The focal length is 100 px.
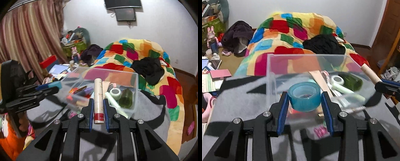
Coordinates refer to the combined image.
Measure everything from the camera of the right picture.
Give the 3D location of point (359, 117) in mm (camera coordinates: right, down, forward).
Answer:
(147, 98, 220)

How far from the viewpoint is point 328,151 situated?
15.9cm

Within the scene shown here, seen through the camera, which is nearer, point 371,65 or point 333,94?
point 333,94

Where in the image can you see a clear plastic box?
(272, 77)

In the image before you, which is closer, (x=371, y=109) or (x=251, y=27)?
(x=371, y=109)

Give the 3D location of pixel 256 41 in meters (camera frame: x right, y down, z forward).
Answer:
(-0.322, -0.267, 0.657)

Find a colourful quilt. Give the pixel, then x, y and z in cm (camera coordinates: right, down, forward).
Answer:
(297,30), at (-3.2, -39.2, 75.4)

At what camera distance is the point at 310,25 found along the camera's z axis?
31.32 inches

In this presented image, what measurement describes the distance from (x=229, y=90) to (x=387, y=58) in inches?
66.35

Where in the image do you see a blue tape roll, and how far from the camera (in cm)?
(304,98), 11.0 cm

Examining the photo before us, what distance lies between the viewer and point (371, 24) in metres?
1.65

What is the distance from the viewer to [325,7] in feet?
4.56

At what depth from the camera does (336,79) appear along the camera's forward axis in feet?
0.95

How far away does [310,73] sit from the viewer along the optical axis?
0.31 metres

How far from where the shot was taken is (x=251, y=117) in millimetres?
193

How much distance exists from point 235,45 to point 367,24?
2.40m

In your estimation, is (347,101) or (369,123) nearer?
(369,123)

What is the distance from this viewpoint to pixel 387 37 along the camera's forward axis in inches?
56.35

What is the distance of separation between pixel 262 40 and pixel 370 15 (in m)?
2.22

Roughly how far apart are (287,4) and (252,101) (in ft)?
5.36
